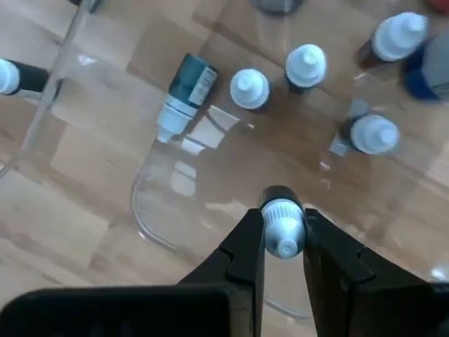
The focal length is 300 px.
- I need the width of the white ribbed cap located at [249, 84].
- roughly 1.7 cm
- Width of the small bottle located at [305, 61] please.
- roughly 1.9 cm
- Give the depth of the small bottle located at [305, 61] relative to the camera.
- roughly 12.7 cm
